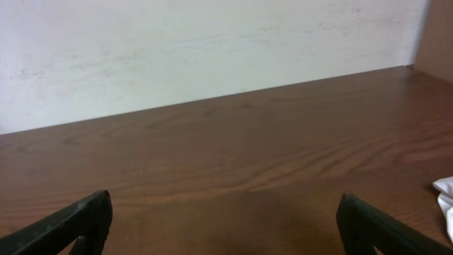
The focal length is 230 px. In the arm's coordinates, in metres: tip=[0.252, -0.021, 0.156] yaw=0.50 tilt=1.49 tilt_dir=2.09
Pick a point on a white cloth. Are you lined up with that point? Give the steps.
White cloth: at (442, 184)
Where the gripper would land if it went straight down: below the image
Error right in the image: about 0.224 m
Error up in the image: about 0.131 m
Image right, in the arm's axes = (cos(yaw), sin(yaw)) = (cos(0.50), sin(0.50)) = (0.878, 0.479)
Image up, in the arm's axes = (-sin(yaw), cos(yaw)) = (-0.479, 0.878)
Move = error right * image right + error up * image up = 0.224 * (0.878, 0.479) + 0.131 * (-0.479, 0.878) = (0.134, 0.222) m
Goal = tip + move = (0.252, -0.021) + (0.134, 0.222) = (0.386, 0.201) m
Length of the move = sqrt(0.134^2 + 0.222^2) = 0.259 m
Lined up (within 0.02 m)? 0.259 >= 0.02, so no
